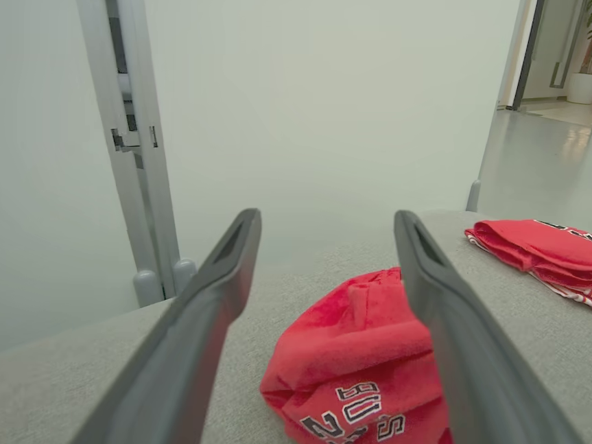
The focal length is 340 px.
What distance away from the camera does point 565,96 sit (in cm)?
401.8

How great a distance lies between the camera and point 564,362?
1.003 feet

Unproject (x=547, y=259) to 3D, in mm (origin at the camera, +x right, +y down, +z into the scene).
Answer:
(322, 48, 408)

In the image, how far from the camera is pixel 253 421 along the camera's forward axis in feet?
0.837

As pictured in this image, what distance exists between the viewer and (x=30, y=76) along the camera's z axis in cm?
44.5

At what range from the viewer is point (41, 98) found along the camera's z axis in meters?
0.462

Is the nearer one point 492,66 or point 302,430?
point 302,430

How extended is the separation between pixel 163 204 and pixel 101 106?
18.8 centimetres

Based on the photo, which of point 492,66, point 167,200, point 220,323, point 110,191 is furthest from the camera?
point 492,66

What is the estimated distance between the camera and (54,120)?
48.0cm

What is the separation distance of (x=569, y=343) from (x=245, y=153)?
55.6 centimetres

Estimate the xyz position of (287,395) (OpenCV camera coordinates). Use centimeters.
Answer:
(-0.6, 12.6, 24.9)

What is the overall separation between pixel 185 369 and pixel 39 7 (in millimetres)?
562

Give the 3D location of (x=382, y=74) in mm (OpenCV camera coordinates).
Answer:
(194, -331, 722)

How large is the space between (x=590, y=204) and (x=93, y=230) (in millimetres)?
2563

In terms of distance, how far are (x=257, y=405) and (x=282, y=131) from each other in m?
0.511

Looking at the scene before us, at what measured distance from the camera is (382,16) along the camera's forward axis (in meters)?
0.660

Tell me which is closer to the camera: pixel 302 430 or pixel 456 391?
pixel 456 391

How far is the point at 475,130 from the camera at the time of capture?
3.187 ft

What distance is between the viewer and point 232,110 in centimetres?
59.5

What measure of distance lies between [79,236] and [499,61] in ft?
3.647

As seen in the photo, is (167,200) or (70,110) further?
(167,200)

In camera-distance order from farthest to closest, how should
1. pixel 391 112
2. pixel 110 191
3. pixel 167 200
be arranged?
pixel 391 112, pixel 167 200, pixel 110 191
